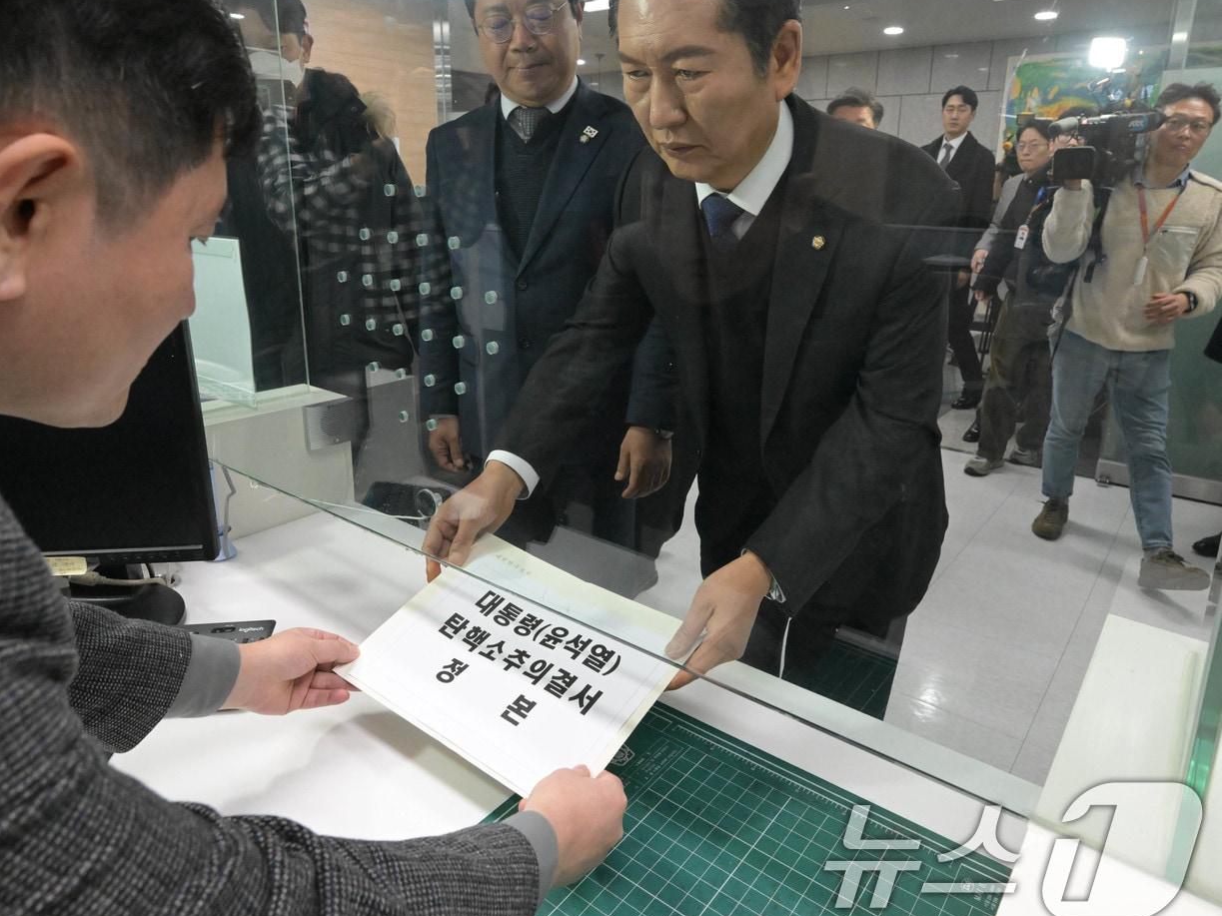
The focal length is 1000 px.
**Less than 1 m between the lens and pixel (370,394)? Write 1 for yes and 0 for no.**
0

**How much distance separates the camera from the man wearing eyeglasses seen at (537,251)?**
1.51 m

**Depth to the green cutting mat seen at (848,677), please.**
1.33 m

**What's the z-distance of pixel (273,225) from the camera?**
2.00 m

**How far does pixel (886,466) lie from the point of view of this shot?**
1.23 m

**Estimate the distance from the camera to pixel (466,75).**
1.50 m

**Distance of the green cutting mat seen at (848,677) relative to the man wearing eyeglasses seen at (537,251)?**
0.75 m

